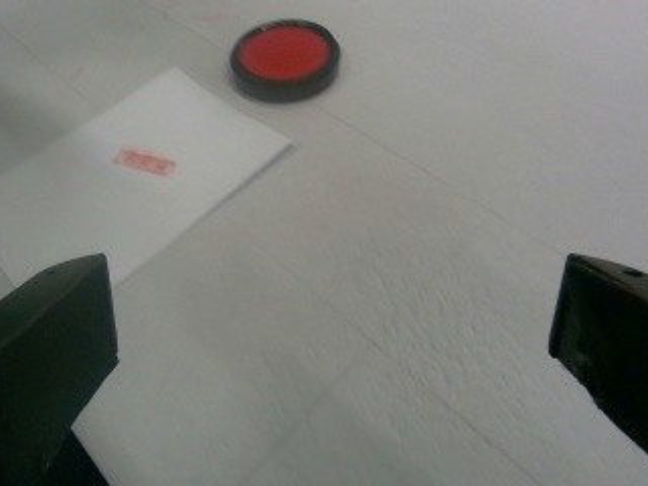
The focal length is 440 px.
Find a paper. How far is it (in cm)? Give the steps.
Pixel: (120, 187)
Endpoints: (1, 265), (239, 116)
Size in the image = √((239 - 1)² + (265 - 116)²) = 281 px
Physical size ≈ 14.9 cm
Depth = focal length × physical size / size in the image = 440 × 14.9 / 281 = 23.3 cm
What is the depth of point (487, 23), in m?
0.303
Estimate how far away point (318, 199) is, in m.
0.225
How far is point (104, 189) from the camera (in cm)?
23.6
